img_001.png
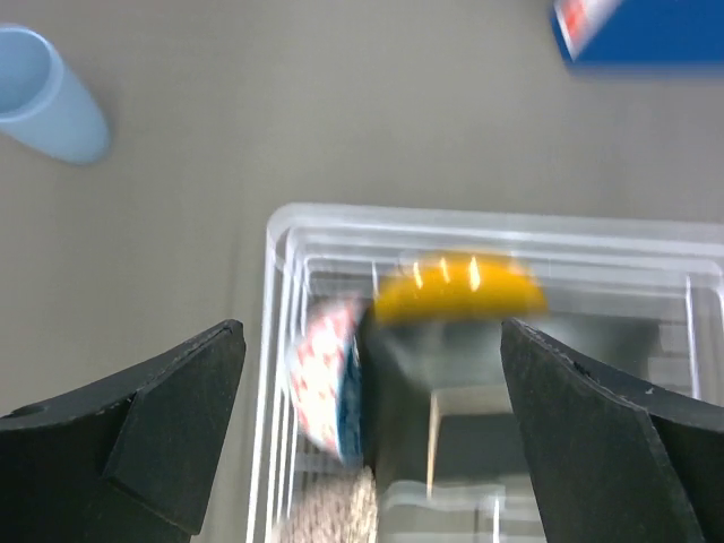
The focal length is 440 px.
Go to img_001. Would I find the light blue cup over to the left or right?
Left
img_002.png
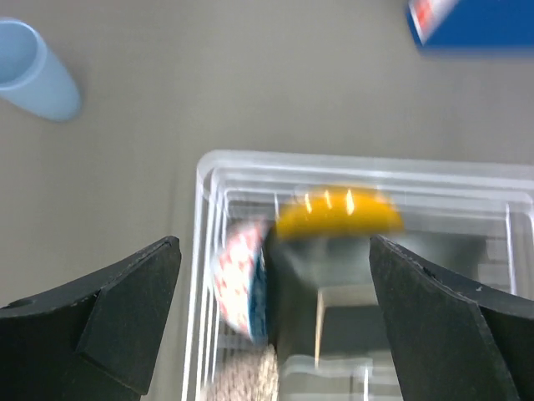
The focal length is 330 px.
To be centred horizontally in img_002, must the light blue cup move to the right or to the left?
Right
